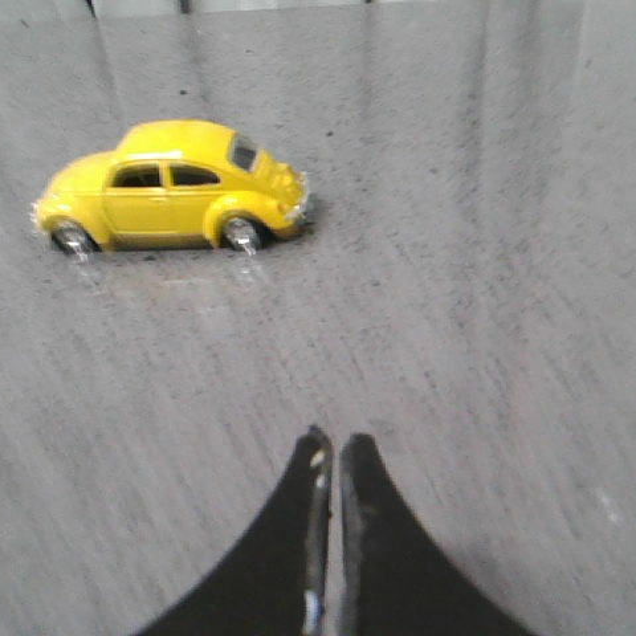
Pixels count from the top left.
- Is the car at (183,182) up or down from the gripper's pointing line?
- Up.
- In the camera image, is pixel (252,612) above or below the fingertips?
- Below.
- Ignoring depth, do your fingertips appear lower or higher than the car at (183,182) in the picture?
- Lower.
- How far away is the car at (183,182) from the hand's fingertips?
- 16.9 cm.
